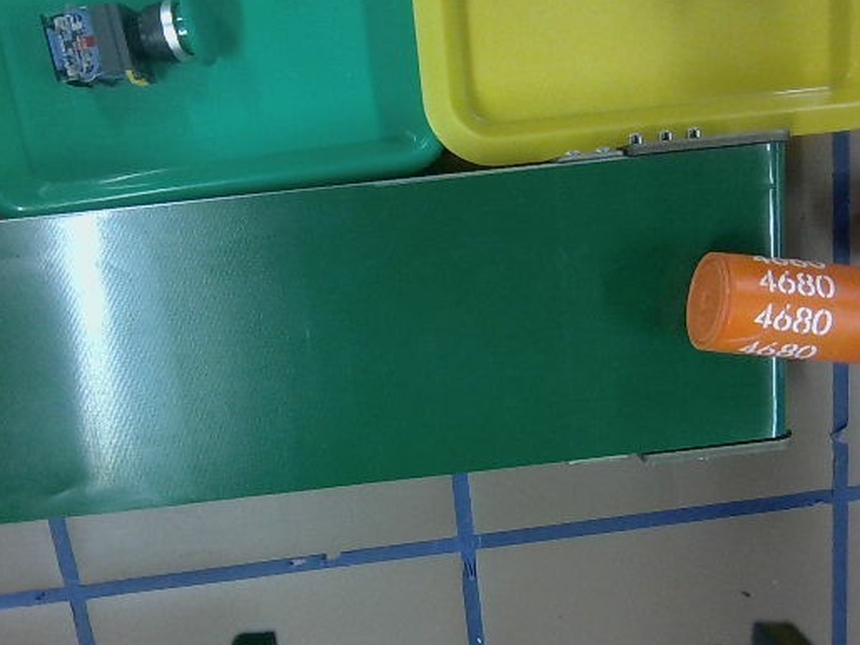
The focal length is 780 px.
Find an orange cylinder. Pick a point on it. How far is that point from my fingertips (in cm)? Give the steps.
Where the fingertips would meet: pixel (509, 644), depth ≈ 16.0 cm
Orange cylinder: pixel (752, 304), depth ≈ 34.5 cm
Ahead = object depth − fingertip depth = 34.5 − 16.0 = 18.5 cm
Right of the fingertips ≈ 12.1 cm
Down from the fingertips ≈ -8.4 cm
Straight-line distance = √(ahead² + right² + down²) = √(18.5² + 12.1² + (-8.4)²) = 23.6 cm
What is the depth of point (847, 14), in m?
0.42
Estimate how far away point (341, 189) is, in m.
0.37
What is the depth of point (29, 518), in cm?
39.3
